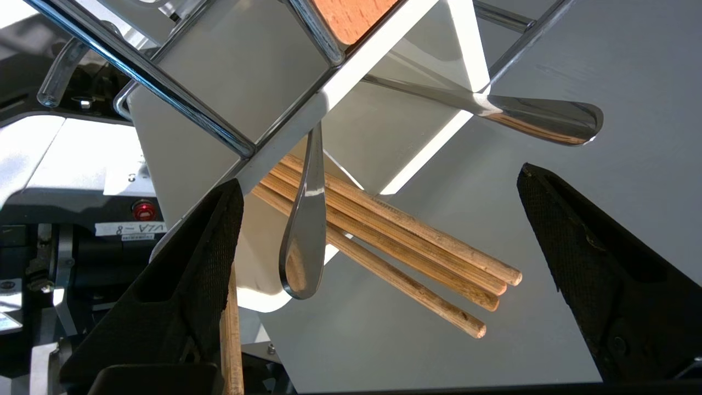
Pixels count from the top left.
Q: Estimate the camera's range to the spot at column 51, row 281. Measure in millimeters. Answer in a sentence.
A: I'd say 492 millimetres.
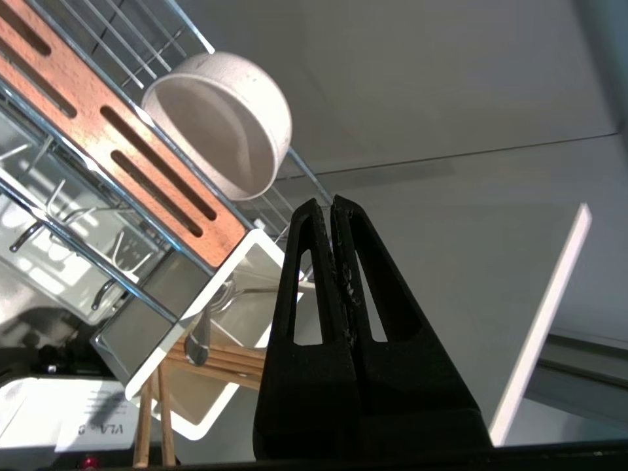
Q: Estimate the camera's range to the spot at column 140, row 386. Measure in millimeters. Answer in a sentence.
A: I'd say 299 millimetres.
